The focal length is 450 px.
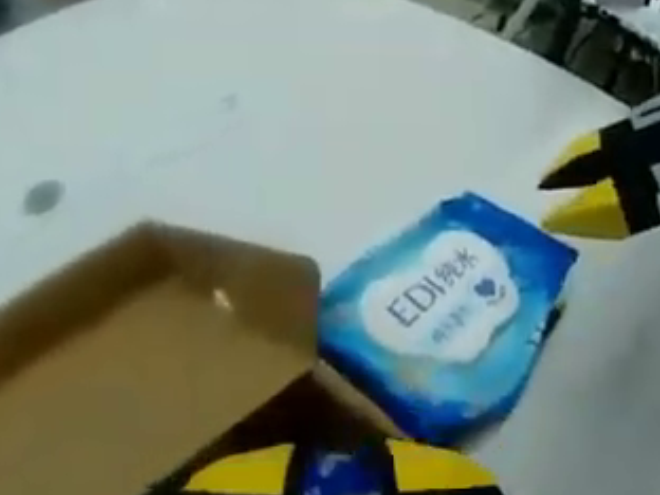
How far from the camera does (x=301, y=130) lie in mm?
412

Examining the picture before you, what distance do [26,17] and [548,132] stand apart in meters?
2.82

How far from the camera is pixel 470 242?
0.29 m

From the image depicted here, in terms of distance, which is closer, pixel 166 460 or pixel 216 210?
pixel 166 460

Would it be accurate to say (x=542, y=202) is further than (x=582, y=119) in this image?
No

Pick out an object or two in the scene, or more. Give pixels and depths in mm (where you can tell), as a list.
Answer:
- open shoe box (51, 443)
- blue wipes pack (449, 307): 247 mm
- white table (178, 83): 463 mm

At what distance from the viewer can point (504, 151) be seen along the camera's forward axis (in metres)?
0.42

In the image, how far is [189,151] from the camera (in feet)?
1.25

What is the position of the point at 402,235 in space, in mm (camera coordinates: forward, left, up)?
(284, -47, 8)

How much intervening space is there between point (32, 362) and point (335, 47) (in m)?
0.51

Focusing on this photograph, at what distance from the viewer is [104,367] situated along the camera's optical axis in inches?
8.40

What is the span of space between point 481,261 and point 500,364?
2.84 inches

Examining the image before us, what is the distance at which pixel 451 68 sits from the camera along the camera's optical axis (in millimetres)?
537

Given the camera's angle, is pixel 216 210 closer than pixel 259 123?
Yes

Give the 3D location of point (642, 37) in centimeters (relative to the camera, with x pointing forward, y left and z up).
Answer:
(53.1, -49.9, 34.0)

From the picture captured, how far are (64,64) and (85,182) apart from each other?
0.962ft

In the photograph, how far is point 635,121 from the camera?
20.2 cm

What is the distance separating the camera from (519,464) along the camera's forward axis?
0.718 ft
